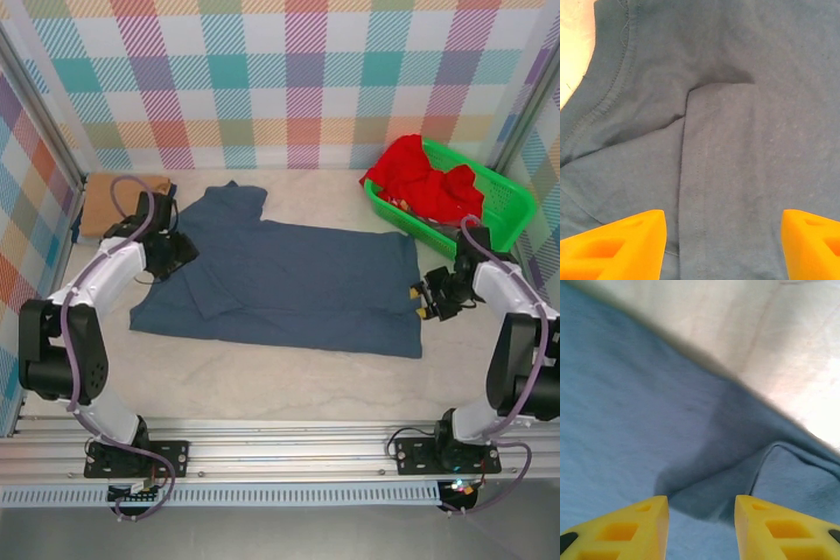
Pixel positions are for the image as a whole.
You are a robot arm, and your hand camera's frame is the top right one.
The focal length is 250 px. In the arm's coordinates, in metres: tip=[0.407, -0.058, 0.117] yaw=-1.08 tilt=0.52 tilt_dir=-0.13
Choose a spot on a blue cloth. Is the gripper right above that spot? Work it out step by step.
Blue cloth: pixel (776, 103)
Where the gripper would land: (681, 172)
Error right in the picture ≈ 0.078 m
Error up in the picture ≈ 0.051 m
Picture right, in the arm's axes = (cos(yaw), sin(yaw)) = (cos(-1.08), sin(-1.08)) = (0.471, -0.882)
Picture up, in the arm's axes = (-sin(yaw), cos(yaw)) = (0.882, 0.471)
Move = error right * picture right + error up * picture up = 0.078 * (0.471, -0.882) + 0.051 * (0.882, 0.471) = (0.082, -0.045) m
New position = tip + move = (0.407, -0.058) + (0.082, -0.045) = (0.489, -0.103) m
Distance to move = sqrt(0.082^2 + (-0.045)^2) = 0.094 m
Lined up (within 0.02 m)? 0.094 >= 0.02, so no
